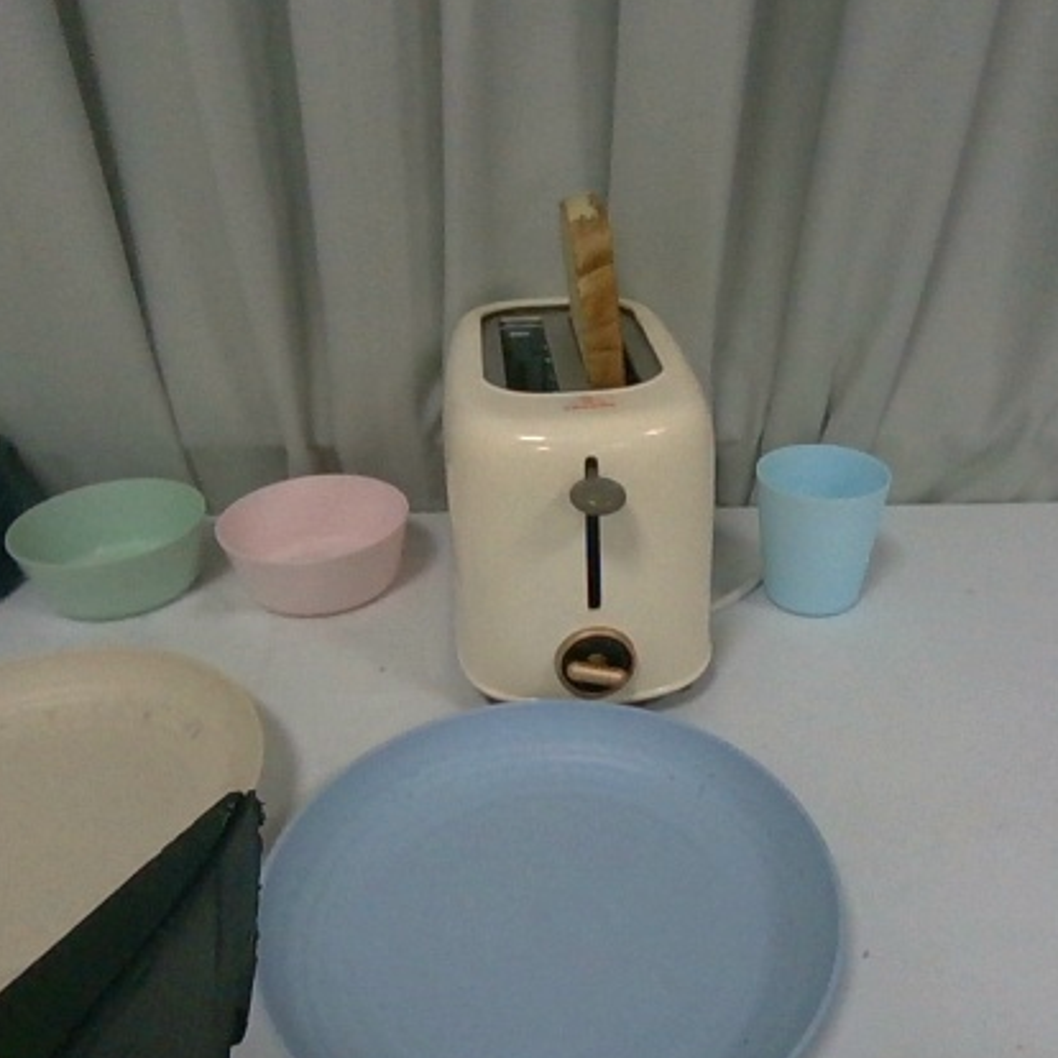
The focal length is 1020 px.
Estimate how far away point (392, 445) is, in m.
0.683
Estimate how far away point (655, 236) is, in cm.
59.8
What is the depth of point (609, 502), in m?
0.445
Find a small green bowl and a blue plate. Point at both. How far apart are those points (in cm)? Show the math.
Small green bowl: pixel (129, 563), depth ≈ 59.9 cm
Blue plate: pixel (548, 926), depth ≈ 40.5 cm
Gap in the image plane ≈ 28.8 cm
Depth gap = 59.9 − 40.5 = 19.4 cm
Distance = √(gap in the image plane² + depth gap²) = √(28.8² + 19.4²) = 34.7 cm
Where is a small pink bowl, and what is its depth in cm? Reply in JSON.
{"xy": [328, 563], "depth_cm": 58.9}
